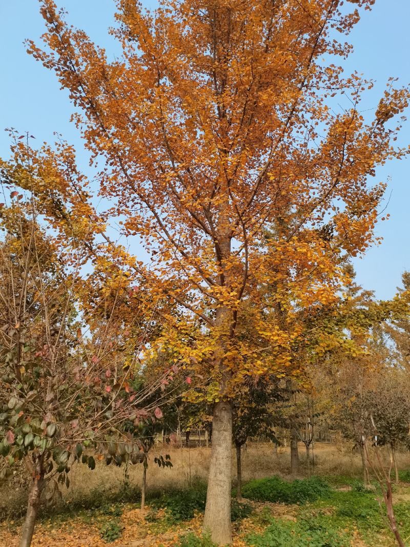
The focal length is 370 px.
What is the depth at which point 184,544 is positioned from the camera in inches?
251

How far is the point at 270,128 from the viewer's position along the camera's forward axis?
25.4 ft

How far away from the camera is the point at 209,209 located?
30.3 ft

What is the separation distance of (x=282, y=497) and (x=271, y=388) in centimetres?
330

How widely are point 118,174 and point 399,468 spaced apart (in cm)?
2261

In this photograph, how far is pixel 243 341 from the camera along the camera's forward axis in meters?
8.00

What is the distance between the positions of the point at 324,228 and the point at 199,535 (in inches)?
279

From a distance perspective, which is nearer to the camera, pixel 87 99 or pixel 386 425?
pixel 87 99

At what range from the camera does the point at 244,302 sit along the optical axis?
881cm

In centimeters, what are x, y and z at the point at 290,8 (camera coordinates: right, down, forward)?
(198, -614, 855)

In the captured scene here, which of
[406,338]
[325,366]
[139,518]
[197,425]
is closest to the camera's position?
[139,518]

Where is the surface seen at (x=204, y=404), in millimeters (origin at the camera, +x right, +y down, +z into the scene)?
(-21, 3504, 9875)

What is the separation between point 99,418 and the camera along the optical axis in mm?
3846

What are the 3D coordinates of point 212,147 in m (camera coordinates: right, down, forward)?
(0.13, -2.24, 6.58)

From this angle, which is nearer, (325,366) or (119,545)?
(119,545)

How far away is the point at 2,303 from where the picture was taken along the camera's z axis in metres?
5.98

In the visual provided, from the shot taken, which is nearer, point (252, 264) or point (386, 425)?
point (252, 264)

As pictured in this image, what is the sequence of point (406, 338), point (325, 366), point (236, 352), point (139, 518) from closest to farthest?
point (236, 352), point (139, 518), point (325, 366), point (406, 338)

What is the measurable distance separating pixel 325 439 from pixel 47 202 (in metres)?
38.9

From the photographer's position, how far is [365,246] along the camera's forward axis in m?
7.59

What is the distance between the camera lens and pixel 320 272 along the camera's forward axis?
7.13 meters

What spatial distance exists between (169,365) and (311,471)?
47.1 feet

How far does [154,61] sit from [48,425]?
7077 millimetres
